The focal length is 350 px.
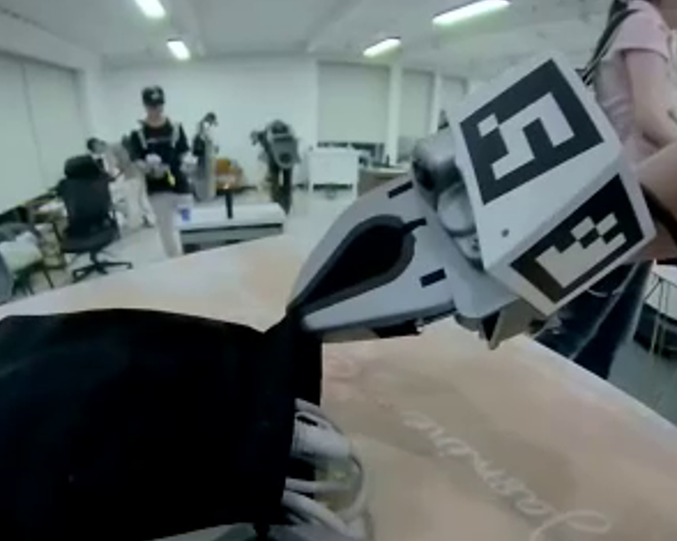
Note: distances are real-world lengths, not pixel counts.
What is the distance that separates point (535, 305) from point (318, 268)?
0.406ft

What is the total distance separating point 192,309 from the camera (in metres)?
0.368

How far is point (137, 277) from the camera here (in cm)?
44.2

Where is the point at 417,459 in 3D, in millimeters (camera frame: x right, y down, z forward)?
(57, 120, 209)

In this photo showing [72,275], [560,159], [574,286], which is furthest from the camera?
[72,275]

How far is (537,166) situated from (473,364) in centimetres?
23.5

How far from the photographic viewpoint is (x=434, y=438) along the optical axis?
0.228 m

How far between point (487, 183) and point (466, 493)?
175 mm

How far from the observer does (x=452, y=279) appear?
17.3 centimetres

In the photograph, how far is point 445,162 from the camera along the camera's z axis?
169 millimetres

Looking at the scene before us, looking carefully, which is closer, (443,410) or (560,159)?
(560,159)

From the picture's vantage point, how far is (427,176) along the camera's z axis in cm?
17.9

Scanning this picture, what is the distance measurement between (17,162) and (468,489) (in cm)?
475.6

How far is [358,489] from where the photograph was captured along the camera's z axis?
175 mm

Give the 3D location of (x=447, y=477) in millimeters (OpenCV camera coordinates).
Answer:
(75, 127, 197)

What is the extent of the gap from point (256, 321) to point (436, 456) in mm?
221

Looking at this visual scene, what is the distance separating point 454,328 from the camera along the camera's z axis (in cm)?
38.4

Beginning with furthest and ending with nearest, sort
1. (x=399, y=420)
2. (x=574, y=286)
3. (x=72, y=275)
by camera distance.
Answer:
1. (x=72, y=275)
2. (x=399, y=420)
3. (x=574, y=286)

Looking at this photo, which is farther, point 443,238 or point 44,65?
point 44,65

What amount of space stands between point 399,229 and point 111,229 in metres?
3.406

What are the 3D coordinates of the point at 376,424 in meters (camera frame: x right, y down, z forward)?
(0.030, 0.108, 0.235)

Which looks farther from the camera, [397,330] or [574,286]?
[397,330]

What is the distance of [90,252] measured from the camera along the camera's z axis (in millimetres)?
2606
